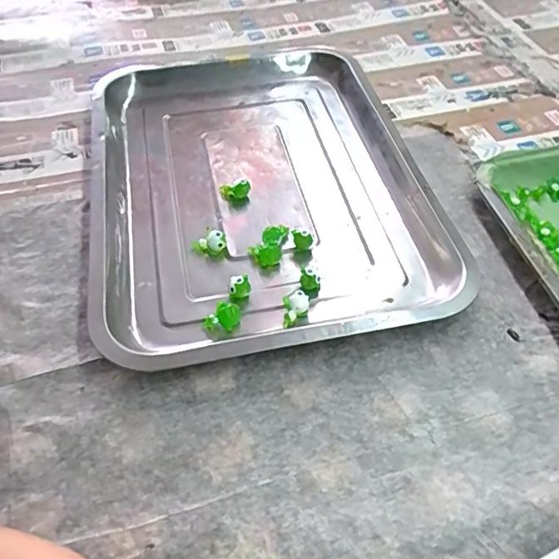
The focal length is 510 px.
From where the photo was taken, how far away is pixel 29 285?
1.204 ft

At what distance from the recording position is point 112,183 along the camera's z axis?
41.3 centimetres

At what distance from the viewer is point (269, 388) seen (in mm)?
322

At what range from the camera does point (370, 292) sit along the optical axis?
0.368m

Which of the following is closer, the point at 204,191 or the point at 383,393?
the point at 383,393

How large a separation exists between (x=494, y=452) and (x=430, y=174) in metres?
0.249

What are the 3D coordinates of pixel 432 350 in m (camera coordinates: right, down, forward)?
(0.102, 0.047, 0.341)

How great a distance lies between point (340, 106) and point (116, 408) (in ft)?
1.149

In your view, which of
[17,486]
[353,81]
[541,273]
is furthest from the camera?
[353,81]

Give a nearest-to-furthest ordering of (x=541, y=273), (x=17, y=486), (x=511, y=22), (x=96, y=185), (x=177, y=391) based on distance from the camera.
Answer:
(x=17, y=486) → (x=177, y=391) → (x=541, y=273) → (x=96, y=185) → (x=511, y=22)

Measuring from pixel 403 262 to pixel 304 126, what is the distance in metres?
0.183

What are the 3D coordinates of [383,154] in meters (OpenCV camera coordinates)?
(0.092, -0.111, 0.454)

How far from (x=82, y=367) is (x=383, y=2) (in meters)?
0.605

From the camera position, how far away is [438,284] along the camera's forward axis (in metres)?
0.360

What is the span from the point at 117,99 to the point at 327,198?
0.232 metres

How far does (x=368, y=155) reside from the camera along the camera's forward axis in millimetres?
463

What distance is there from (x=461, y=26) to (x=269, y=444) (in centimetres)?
57.3

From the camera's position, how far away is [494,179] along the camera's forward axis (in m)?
0.426

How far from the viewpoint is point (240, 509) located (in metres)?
0.274

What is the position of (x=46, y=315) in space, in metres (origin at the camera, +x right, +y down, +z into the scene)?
(-0.160, 0.025, 0.352)

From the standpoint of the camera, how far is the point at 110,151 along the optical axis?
43.6cm

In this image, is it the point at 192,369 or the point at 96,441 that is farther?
the point at 192,369

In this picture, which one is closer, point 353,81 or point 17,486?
point 17,486
